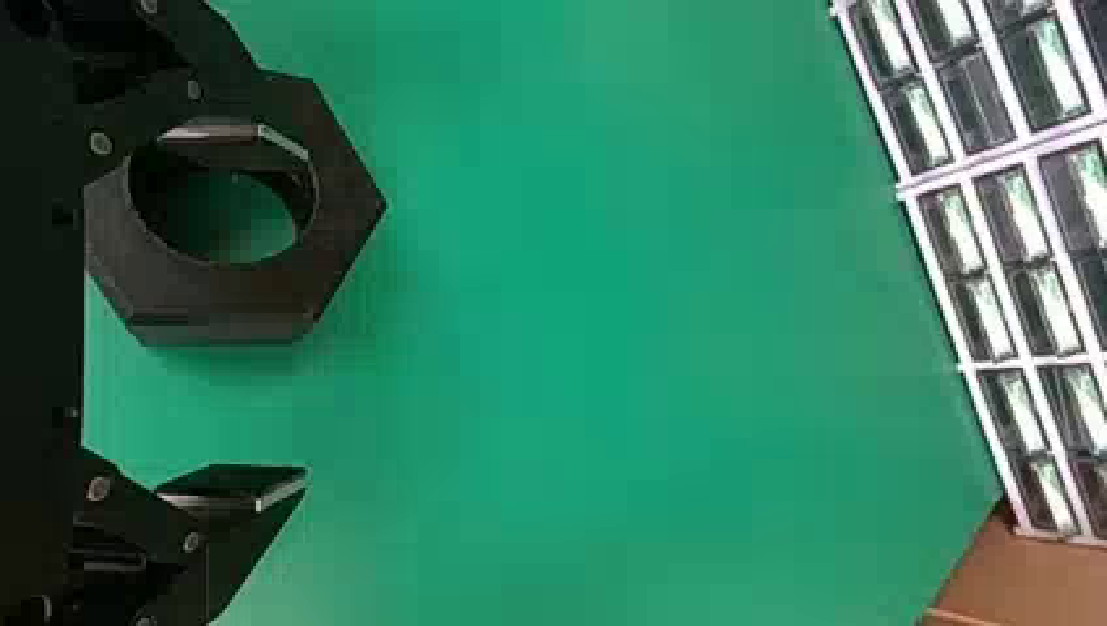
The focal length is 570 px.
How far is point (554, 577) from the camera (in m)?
0.258
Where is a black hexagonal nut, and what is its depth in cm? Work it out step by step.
Pixel: (189, 301)
Opposite edges: (113, 307), (360, 159)
Apparent span = √((360 − 113)² + (307 − 159)²) = 288 px
Actual span ≈ 8.7 cm
Distance = focal length × actual span ÷ apparent span = 570 × 8.7 ÷ 288 = 17.2 cm
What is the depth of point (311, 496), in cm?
21.1
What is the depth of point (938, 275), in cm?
47.9
